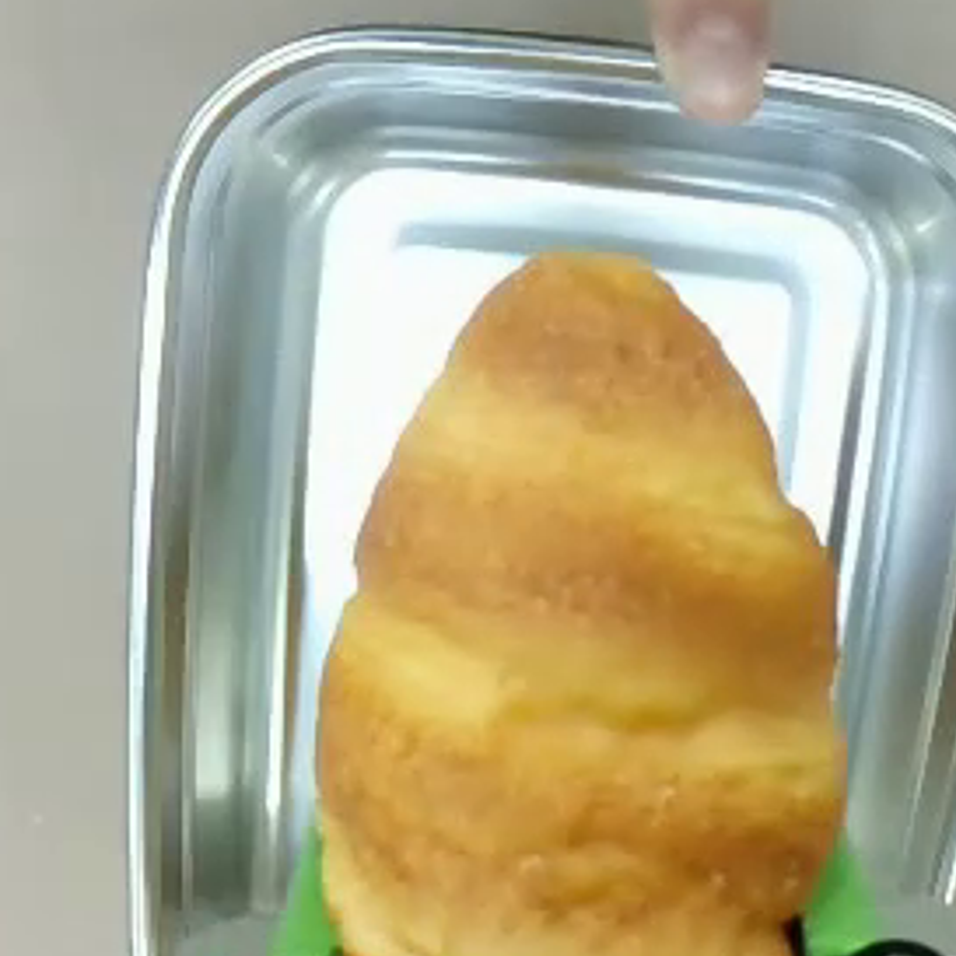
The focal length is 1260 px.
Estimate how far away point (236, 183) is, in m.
0.180
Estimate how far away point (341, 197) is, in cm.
21.4
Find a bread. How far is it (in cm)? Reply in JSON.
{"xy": [576, 740], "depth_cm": 10.4}
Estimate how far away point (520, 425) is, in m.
0.110
